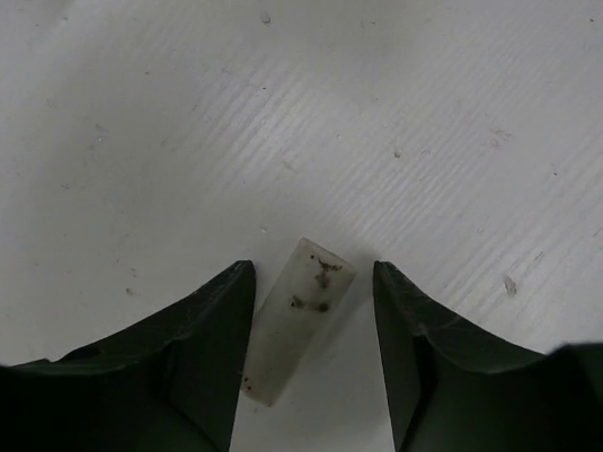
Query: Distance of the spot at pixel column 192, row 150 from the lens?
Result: 156 mm
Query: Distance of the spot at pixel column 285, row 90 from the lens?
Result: 152 mm
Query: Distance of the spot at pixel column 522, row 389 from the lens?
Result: 41 mm
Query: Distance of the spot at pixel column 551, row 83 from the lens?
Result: 145 mm
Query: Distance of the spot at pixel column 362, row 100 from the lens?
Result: 151 mm
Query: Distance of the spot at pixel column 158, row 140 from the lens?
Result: 156 mm
